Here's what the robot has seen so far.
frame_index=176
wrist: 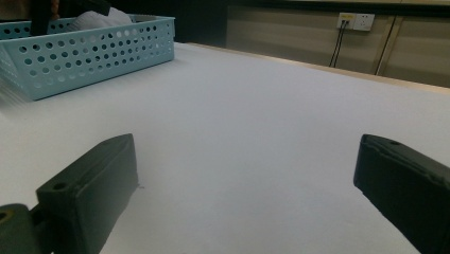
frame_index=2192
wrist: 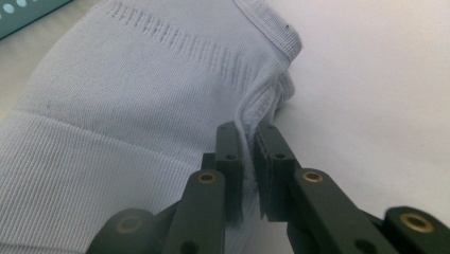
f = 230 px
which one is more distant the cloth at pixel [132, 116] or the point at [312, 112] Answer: The point at [312, 112].
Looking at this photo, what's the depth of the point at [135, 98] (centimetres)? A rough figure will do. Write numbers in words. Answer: Ten centimetres.
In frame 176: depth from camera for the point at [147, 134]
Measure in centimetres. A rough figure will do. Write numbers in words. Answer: Twenty-five centimetres.
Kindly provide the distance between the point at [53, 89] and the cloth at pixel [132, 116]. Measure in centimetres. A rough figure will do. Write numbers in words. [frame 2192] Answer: Three centimetres.
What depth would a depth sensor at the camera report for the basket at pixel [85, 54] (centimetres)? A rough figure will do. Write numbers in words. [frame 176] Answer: Thirty-five centimetres.
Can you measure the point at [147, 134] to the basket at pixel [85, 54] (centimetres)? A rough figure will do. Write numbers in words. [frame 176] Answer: Twenty centimetres.
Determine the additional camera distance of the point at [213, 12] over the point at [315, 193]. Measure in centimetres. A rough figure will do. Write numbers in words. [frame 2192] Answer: Six centimetres.
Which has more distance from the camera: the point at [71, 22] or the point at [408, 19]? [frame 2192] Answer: The point at [71, 22].
